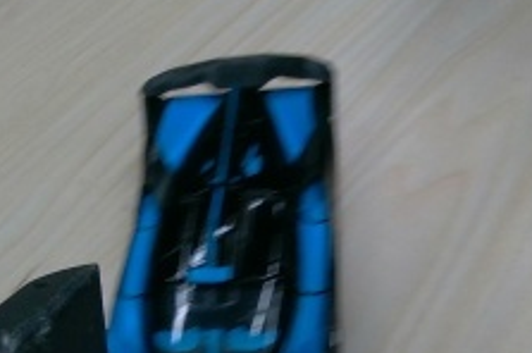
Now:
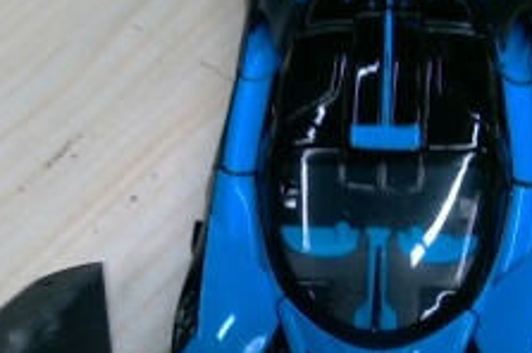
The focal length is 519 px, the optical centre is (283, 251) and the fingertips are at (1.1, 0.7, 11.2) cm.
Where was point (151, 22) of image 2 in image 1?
[90, 177]
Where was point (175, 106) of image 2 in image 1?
[104, 241]
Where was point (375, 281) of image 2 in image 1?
out of view
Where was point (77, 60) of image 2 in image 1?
[37, 209]
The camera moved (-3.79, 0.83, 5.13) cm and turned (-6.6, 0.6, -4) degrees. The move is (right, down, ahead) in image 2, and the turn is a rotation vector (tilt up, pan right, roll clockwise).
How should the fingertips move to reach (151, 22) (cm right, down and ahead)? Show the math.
Match in image 1: (90, 177)
Lens distortion: small
Corrected for the turn = (90, 177) rotated by (6.6, -0.6, 4) degrees = (87, 100)
Parallax in y = 100 - 22 = 78 px
Pixels from centre = 100 - 251 = -151 px
Depth = (focal length * move down - pixels from centre * move ahead) / parallax = (519 * 0.83 - (-151) * 5.13) / 78 = (430.77 - (-774.63)) / 78 = 1205.4 / 78 = 15.5 cm
Right of the camera = (x - centre x) * depth / focal length = (151 - 283) * 15.5 / 519 = -3.9 cm
Down from the camera = (y - centre y) * depth / focal length = (22 - 251) * 15.5 / 519 = -6.8 cm
Offset = (right, down, depth) - fingertips = (-3.9, -6.8, 15.5) - (1.1, 0.7, 11.2) = (-5.0, -7.5, 4.3) cm
Would the fingertips close on that exact spot? no
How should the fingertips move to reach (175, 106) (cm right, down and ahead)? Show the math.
Match in image 1: (104, 241)
Lens distortion: small
Corrected for the turn = (104, 241) rotated by (6.6, -0.6, 4) degrees = (99, 168)
Parallax in x = 99 - 175 = -76 px
Pixels from centre = 99 - 283 = -184 px
Depth = (focal length * move right - pixels from centre * move ahead) / parallax = (519 * (-3.79) - (-184) * 5.13) / (-76) = (-1967.01 - (-943.92)) / (-76) = -1023.09 / (-76) = 13.5 cm
Right of the camera = (x - centre x) * depth / focal length = (175 - 283) * 13.5 / 519 = -2.8 cm
Down from the camera = (y - centre y) * depth / focal length = (106 - 251) * 13.5 / 519 = -3.8 cm
Offset = (right, down, depth) - fingertips = (-2.8, -3.8, 13.5) - (1.1, 0.7, 11.2) = (-3.9, -4.5, 2.3) cm
Would the fingertips close on that exact spot? no
